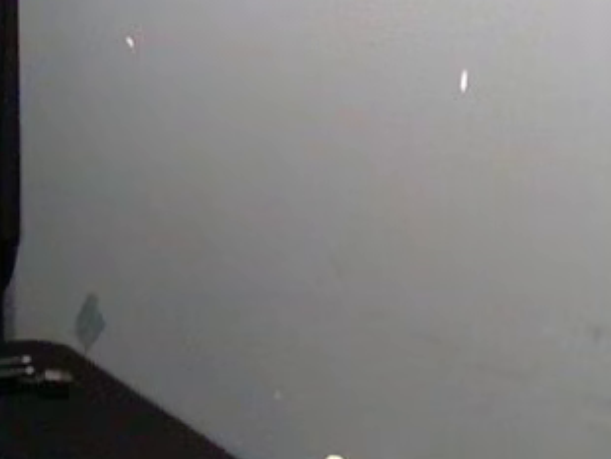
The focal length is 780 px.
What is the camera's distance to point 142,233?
827 millimetres

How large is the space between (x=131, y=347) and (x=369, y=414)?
1.147 feet

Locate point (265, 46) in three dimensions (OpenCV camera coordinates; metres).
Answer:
(-0.035, -0.156, 0.677)

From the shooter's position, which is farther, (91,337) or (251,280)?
(91,337)

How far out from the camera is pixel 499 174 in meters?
0.515

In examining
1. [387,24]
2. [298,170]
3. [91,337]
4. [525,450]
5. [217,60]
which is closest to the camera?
[525,450]

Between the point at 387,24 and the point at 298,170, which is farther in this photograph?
the point at 298,170

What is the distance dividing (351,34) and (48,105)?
0.509 m

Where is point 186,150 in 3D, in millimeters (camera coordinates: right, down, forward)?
(-117, -76, 766)

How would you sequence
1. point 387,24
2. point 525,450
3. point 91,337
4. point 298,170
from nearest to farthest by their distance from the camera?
1. point 525,450
2. point 387,24
3. point 298,170
4. point 91,337

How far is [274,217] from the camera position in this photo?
67.5cm

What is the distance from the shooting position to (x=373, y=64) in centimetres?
59.1

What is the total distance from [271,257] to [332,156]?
11.2 cm

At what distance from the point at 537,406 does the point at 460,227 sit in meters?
0.130

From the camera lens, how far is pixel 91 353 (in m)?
0.914

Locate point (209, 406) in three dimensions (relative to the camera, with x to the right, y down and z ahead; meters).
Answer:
(-0.094, 0.174, 0.751)

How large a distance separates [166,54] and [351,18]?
25.0cm

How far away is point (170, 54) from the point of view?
2.558 ft

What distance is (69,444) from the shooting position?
2.287ft

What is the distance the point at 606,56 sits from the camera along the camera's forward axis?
0.462 metres

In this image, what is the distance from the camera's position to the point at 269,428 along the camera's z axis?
0.687m

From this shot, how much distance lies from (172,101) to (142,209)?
0.122 meters

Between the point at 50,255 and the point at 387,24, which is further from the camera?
the point at 50,255
